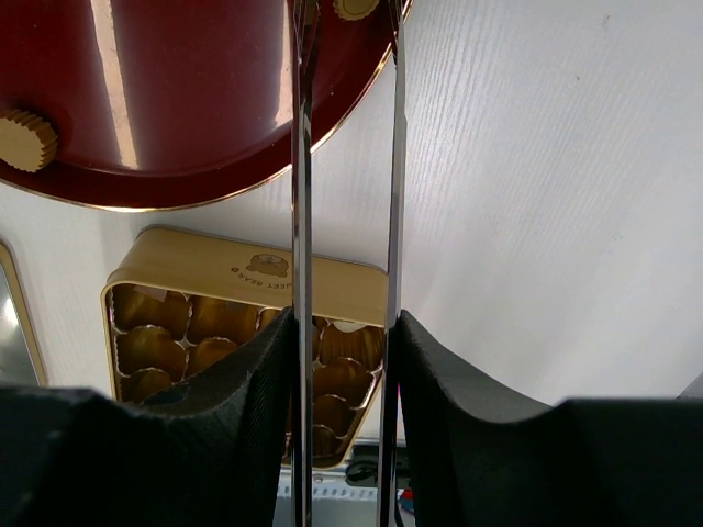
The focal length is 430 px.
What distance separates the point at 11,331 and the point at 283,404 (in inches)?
13.21

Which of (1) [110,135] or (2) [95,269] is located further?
(2) [95,269]

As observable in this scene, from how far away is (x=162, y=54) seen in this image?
0.22m

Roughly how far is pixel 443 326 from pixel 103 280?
258 mm

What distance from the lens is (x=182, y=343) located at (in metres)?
0.27

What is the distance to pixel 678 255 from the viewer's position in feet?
1.02

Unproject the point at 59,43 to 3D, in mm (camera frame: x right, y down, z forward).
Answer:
(-147, -110, 213)

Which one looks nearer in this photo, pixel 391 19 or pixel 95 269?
pixel 391 19

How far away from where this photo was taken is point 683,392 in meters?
0.41

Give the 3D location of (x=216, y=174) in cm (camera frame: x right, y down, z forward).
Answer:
(-8.0, -5.2, 25.1)

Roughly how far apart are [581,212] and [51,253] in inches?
14.20

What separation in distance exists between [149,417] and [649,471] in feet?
0.14

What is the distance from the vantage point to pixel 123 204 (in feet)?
0.80

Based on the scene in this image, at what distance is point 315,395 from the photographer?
0.32 m

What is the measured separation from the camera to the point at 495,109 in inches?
9.56

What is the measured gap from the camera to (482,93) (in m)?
0.24

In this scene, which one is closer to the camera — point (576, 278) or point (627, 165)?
point (627, 165)

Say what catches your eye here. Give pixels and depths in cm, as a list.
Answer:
- red plate (165, 99): 23.1 cm
